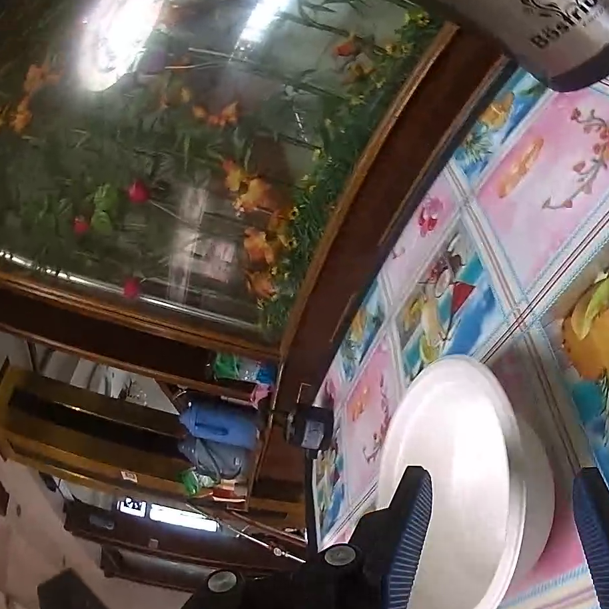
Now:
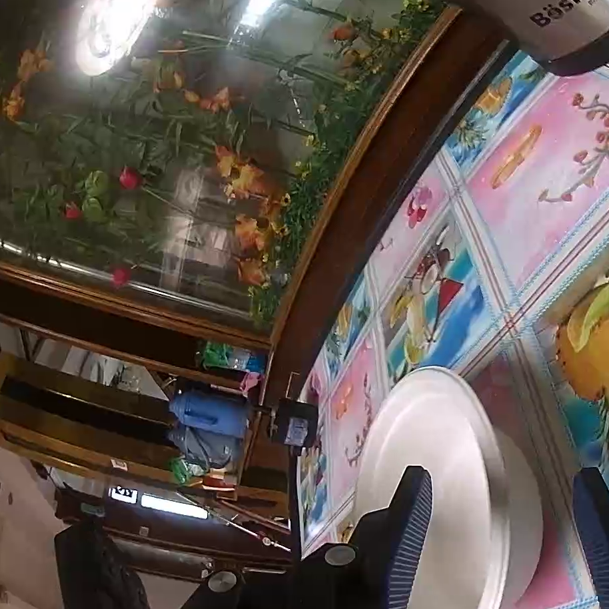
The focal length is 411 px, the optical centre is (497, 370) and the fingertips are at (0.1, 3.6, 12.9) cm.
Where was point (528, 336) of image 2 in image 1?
[536, 329]
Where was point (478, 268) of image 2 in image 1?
[489, 271]
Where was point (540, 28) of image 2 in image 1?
[539, 50]
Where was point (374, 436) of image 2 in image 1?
[394, 427]
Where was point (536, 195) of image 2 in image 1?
[539, 203]
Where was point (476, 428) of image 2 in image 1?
[496, 407]
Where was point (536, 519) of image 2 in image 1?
[548, 491]
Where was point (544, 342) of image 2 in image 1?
[551, 333]
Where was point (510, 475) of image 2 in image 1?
[525, 449]
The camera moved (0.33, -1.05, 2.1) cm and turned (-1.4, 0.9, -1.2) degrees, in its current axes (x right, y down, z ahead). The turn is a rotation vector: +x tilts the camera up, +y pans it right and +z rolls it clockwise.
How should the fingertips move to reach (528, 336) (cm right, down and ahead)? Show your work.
In image 1: (536, 329)
Lens distortion: small
Corrected for the turn = (536, 329) rotated by (1.4, -0.9, 1.2) degrees = (531, 320)
Parallax in y = 320 - 336 = -16 px
Pixels from centre = 320 - 370 = -50 px
Depth = (focal length · move down - pixels from centre · move ahead) / parallax = (411 · (-1.05) - (-50) · 2.1) / (-16) = (-431.55 - (-105)) / (-16) = -326.55 / (-16) = 20.4 cm
Right of the camera = (x - centre x) · depth / focal length = (528 - 497) · 20.4 / 411 = 1.5 cm
Down from the camera = (y - centre y) · depth / focal length = (336 - 370) · 20.4 / 411 = -1.7 cm
From the fingertips = (right, down, depth) - fingertips = (1.5, -1.7, 20.4) - (0.1, 3.6, 12.9) = (1.4, -5.3, 7.5) cm
Between the fingers? no
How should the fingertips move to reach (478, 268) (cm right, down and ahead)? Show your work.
In image 1: (489, 271)
Lens distortion: small
Corrected for the turn = (489, 271) rotated by (1.4, -0.9, 1.2) degrees = (485, 260)
Parallax in y = 260 - 268 = -8 px, too small to triangulate
Estimated depth ≈ 24.6 cm
Right of the camera = (x - centre x) · depth / focal length = (478 - 497) · 24.6 / 411 = -1.1 cm
Down from the camera = (y - centre y) · depth / focal length = (268 - 370) · 24.6 / 411 = -6.1 cm
From the fingertips = (right, down, depth) - fingertips = (-1.1, -6.1, 24.6) - (0.1, 3.6, 12.9) = (-1.2, -9.7, 11.7) cm
Between the fingers? no
